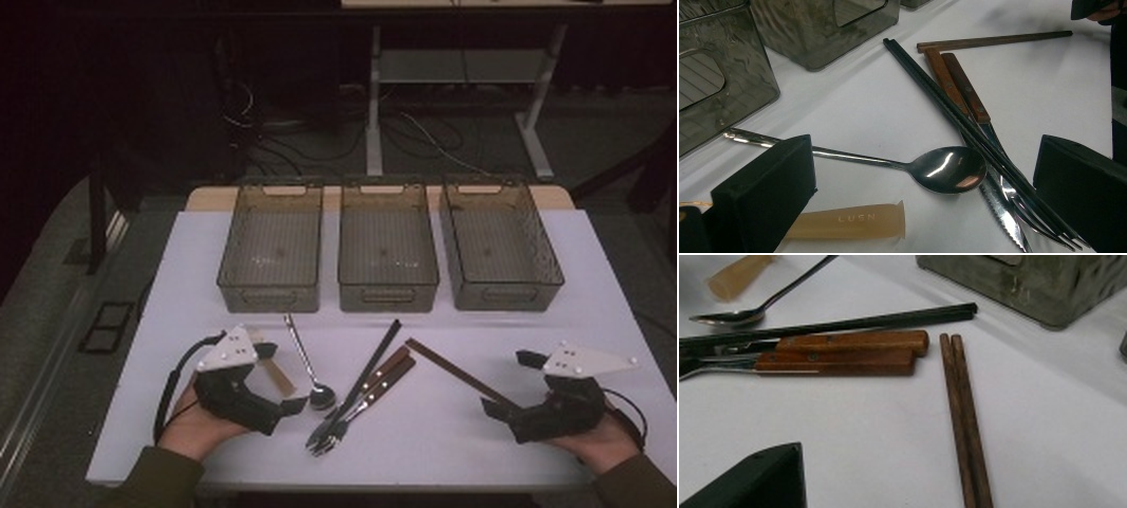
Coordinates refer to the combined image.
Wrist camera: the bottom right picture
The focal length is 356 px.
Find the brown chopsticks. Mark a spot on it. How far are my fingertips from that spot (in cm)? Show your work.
Where the fingertips would meet: at (966, 448), depth ≈ 11.2 cm
Brown chopsticks: at (970, 477), depth ≈ 16.2 cm
Forward = object depth − fingertip depth = 16.2 − 11.2 = 5.0 cm
Right of the fingertips ≈ 0.7 cm
Down from the fingertips ≈ 1.6 cm
Total distance = √(forward² + right² + down²) = √(5.0² + 0.7² + 1.6²) = 5.3 cm
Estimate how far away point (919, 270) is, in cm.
30.1
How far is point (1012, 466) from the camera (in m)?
0.17
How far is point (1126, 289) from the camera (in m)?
0.26
